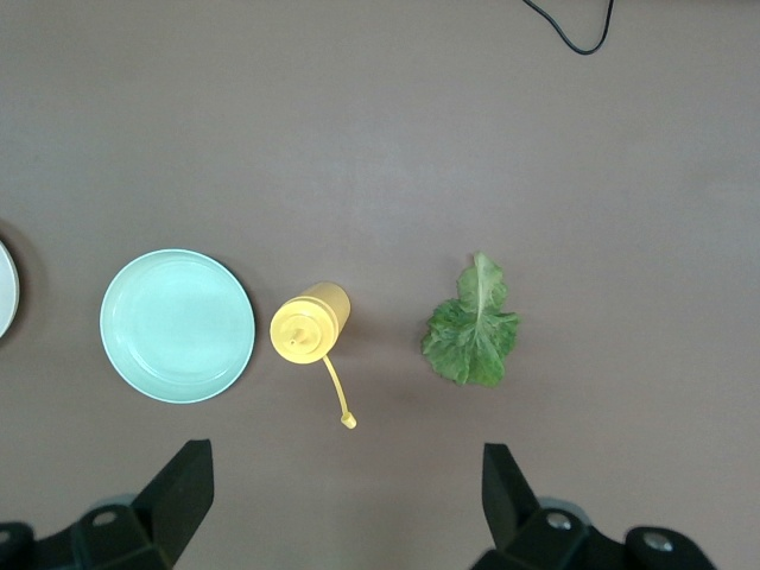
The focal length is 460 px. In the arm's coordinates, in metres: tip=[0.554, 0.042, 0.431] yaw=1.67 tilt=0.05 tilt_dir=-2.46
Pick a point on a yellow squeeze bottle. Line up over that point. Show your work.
Yellow squeeze bottle: at (310, 327)
Spot straight below the gripper: (380, 307)
Offset right in the picture ≈ -0.060 m
Offset up in the picture ≈ 0.003 m
Picture right, in the arm's axes = (cos(yaw), sin(yaw)) = (cos(1.67), sin(1.67)) = (-0.099, 0.995)
Picture up, in the arm's axes = (-sin(yaw), cos(yaw)) = (-0.995, -0.099)
Move = offset right · picture right + offset up · picture up = -0.060 · (-0.099, 0.995) + 0.003 · (-0.995, -0.099) = (0.003, -0.060) m
Goal = tip + move = (0.554, 0.042) + (0.003, -0.060) = (0.557, -0.018) m
Length of the move = √(0.003² + (-0.060)²) = 0.060 m
Lined up already (within 0.02 m)? 0.060 ≥ 0.02, so no
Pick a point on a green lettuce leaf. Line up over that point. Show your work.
Green lettuce leaf: at (474, 334)
Spot straight below the gripper: (380, 307)
Offset right in the picture ≈ 0.119 m
Offset up in the picture ≈ -0.034 m
Picture right, in the arm's axes = (cos(yaw), sin(yaw)) = (cos(1.67), sin(1.67)) = (-0.099, 0.995)
Picture up, in the arm's axes = (-sin(yaw), cos(yaw)) = (-0.995, -0.099)
Move = offset right · picture right + offset up · picture up = 0.119 · (-0.099, 0.995) + (-0.034) · (-0.995, -0.099) = (0.022, 0.122) m
Goal = tip + move = (0.554, 0.042) + (0.022, 0.122) = (0.576, 0.164) m
Length of the move = √(0.022² + 0.122²) = 0.124 m
Lined up already (within 0.02 m)? 0.124 ≥ 0.02, so no
